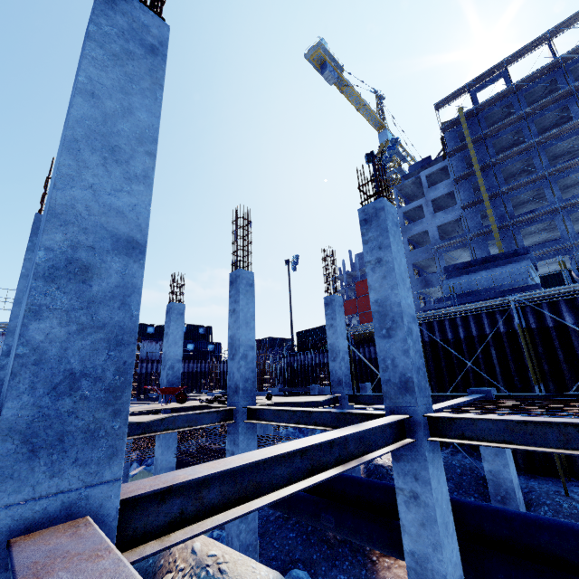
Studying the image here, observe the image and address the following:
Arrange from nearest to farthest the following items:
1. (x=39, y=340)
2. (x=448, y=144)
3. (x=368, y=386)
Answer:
(x=39, y=340) → (x=368, y=386) → (x=448, y=144)

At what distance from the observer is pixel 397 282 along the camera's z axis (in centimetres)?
539

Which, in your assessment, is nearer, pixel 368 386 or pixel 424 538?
pixel 424 538

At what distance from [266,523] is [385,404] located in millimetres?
8325

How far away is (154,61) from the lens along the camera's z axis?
106 inches

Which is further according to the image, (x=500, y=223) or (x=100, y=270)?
(x=500, y=223)

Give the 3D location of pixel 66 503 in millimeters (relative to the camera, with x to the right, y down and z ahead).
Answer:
(-1200, 1151, 1558)

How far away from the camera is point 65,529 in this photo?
1462 mm

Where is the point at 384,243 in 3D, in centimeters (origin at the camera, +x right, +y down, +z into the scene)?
(188, -90, 571)

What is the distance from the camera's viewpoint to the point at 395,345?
17.1 feet

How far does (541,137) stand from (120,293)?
140 feet

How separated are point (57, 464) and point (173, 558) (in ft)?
11.1

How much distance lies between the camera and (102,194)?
81.8 inches

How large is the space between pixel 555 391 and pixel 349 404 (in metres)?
7.33

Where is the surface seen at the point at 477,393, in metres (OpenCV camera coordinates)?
(5.42, 2.99, 8.36)

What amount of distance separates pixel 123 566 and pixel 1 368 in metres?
5.80

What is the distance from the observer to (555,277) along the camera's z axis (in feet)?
82.2

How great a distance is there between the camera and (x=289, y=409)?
6879mm

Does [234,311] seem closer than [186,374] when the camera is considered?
Yes

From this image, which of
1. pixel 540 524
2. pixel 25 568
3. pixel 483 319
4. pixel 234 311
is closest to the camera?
pixel 25 568

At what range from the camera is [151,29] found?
9.06ft

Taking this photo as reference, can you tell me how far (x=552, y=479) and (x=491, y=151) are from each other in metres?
37.5

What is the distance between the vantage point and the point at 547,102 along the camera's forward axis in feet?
102
